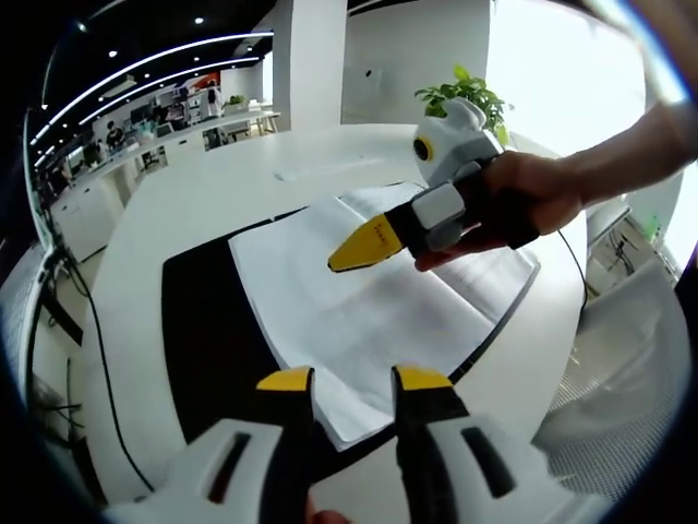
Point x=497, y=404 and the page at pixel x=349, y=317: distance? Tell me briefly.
Roughly 0.162 metres in a straight line.
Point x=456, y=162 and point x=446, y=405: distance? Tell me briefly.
Roughly 0.172 metres in a straight line.
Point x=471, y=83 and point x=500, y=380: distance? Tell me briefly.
Roughly 0.941 metres in a straight line.
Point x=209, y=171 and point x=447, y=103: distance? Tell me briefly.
Roughly 0.619 metres in a straight line.
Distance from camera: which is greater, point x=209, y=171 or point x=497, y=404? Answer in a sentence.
Point x=209, y=171 is the farther one.
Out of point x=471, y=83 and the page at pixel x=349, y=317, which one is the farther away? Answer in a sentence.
Point x=471, y=83 is the more distant one.
